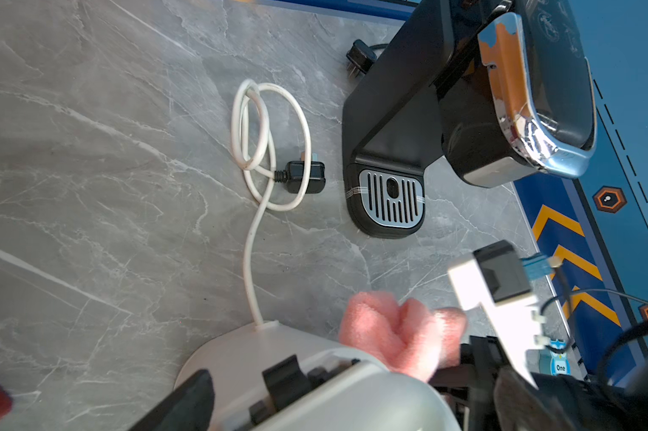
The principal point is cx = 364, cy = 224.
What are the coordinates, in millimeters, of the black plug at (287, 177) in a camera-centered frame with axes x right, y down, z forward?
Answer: (-77, -48, 316)
